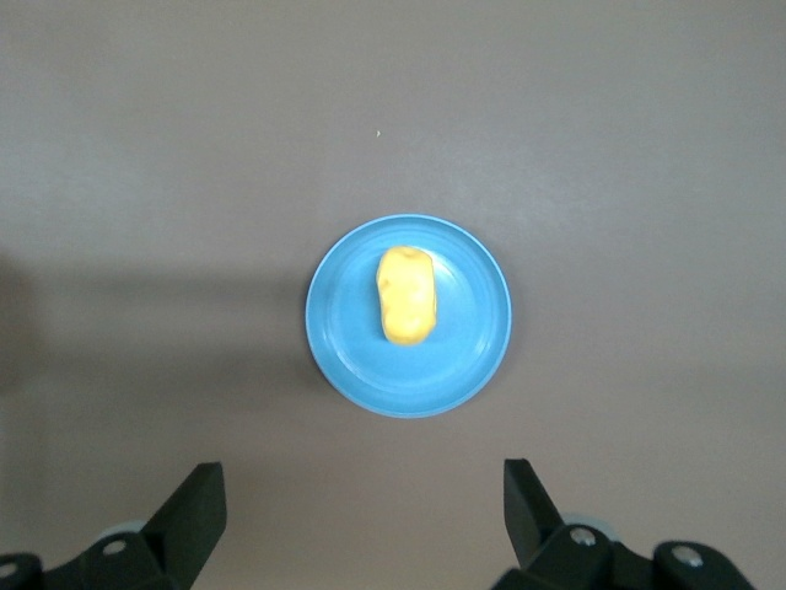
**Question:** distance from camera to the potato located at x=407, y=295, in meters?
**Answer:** 0.423 m

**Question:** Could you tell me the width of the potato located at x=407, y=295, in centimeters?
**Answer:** 5.1 cm

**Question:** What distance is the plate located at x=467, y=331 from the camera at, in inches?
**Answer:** 18.4 in

